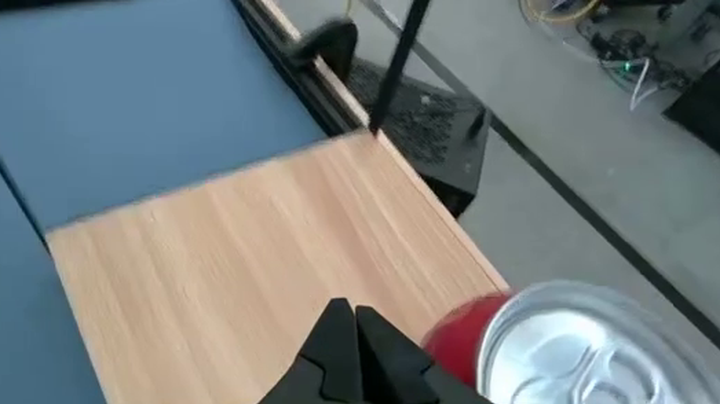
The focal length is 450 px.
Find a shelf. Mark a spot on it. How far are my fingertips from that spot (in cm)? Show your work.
Where the fingertips would meet: pixel (358, 326), depth ≈ 10.9 cm
Shelf: pixel (241, 275), depth ≈ 21.6 cm
Ahead = object depth − fingertip depth = 21.6 − 10.9 = 10.7 cm
Right of the fingertips ≈ -4.6 cm
Down from the fingertips ≈ -0.6 cm
Distance = √(ahead² + right² + down²) = √(10.7² + (-4.6)² + (-0.6)²) = 11.7 cm
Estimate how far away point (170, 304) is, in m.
0.202
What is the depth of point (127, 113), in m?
0.318
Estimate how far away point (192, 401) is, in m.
0.182
